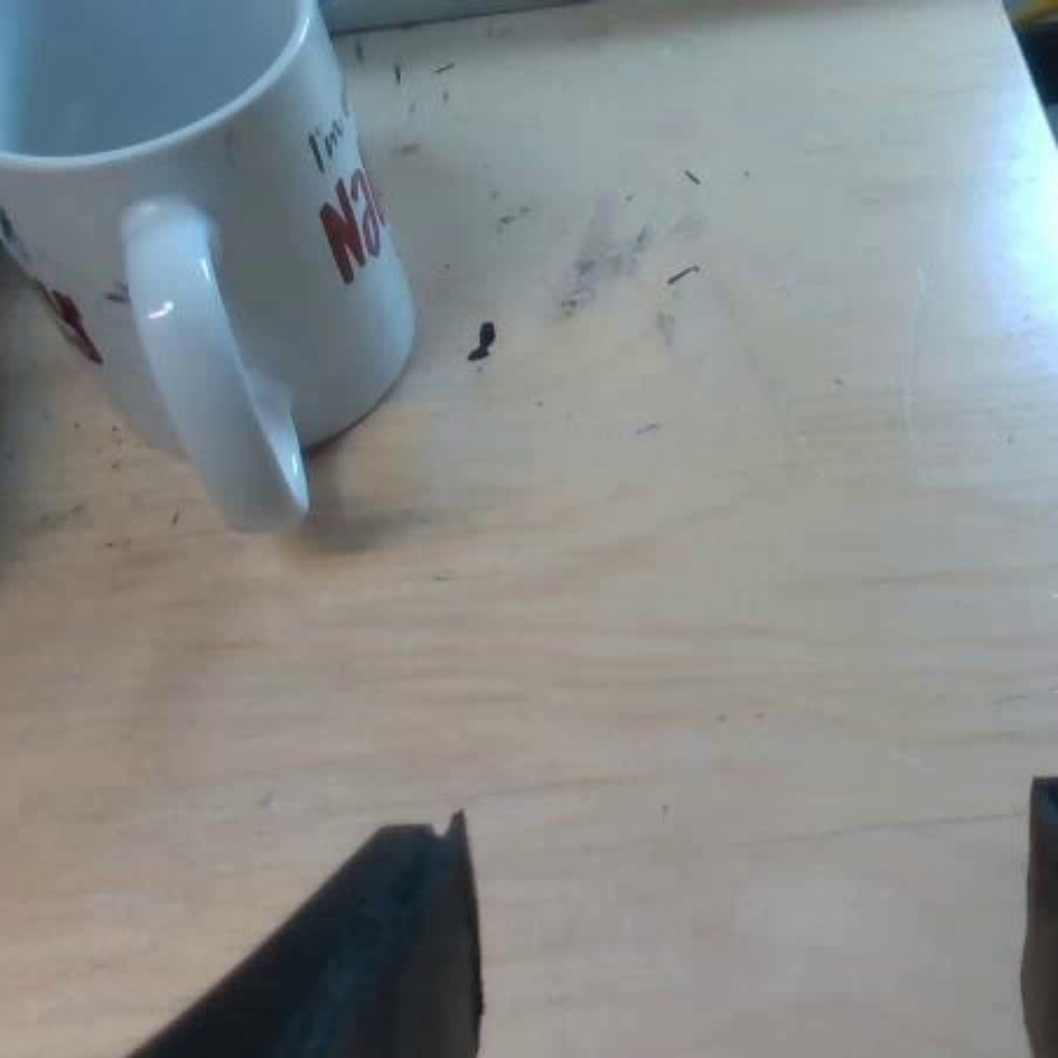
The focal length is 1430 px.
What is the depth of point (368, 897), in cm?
10.4
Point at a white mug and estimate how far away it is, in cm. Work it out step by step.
Location: (160, 150)
Endpoints: (40, 287), (368, 183)
Size in the image = sqrt((368 - 40)^2 + (287 - 183)^2) = 344 px
Real size ≈ 7.3 cm
Distance = focal length * real size / size in the image = 1430 * 7.3 / 344 = 30.3 cm
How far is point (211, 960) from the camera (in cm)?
28.5
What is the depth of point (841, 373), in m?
0.361
